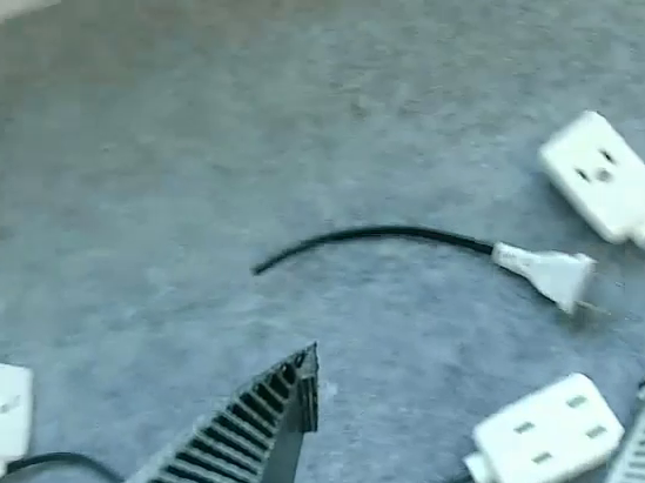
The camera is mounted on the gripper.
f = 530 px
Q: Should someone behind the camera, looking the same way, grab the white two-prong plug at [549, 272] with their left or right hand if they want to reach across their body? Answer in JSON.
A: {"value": "left"}
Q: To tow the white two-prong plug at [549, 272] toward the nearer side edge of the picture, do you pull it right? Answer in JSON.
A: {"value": "yes"}
